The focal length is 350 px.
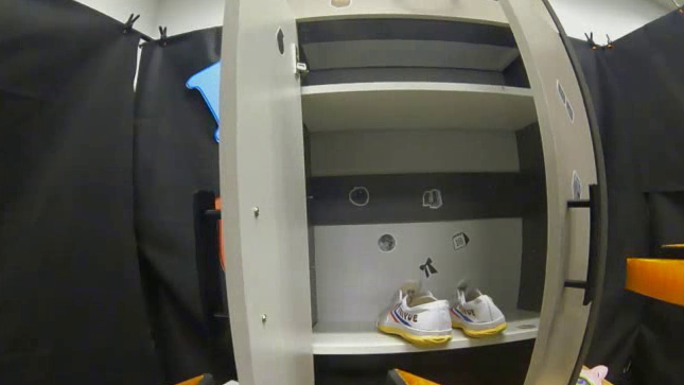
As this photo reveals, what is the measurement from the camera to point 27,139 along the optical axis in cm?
54.4

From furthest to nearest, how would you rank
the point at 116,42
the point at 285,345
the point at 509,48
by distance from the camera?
the point at 116,42 > the point at 509,48 > the point at 285,345

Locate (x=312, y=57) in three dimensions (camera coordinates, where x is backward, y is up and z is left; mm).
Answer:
(-636, 310, 53)

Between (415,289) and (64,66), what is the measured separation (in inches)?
41.82

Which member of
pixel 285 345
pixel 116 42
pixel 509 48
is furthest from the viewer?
pixel 116 42

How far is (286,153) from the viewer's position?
0.37 metres

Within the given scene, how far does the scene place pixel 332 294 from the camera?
70.4 centimetres

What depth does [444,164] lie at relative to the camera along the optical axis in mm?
715

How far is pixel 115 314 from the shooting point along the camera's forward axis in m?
0.74

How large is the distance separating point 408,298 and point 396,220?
21.6 cm

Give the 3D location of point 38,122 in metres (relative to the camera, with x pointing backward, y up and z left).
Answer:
(-0.576, 0.230, 0.736)

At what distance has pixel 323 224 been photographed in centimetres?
70.9

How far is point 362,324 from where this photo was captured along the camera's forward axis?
2.087 feet

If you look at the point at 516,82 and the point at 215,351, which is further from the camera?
the point at 215,351

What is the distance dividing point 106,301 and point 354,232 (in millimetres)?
709

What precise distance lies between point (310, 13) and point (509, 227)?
64.1 centimetres

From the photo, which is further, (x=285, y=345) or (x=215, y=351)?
(x=215, y=351)

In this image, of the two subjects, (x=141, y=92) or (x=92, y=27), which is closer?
(x=92, y=27)

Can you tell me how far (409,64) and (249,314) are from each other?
2.167 feet

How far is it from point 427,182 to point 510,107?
10.33 inches

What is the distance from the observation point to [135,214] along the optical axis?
911mm

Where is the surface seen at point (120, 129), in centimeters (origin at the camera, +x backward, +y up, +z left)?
(-85.0, 23.4, 65.4)

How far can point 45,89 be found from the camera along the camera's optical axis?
1.917ft
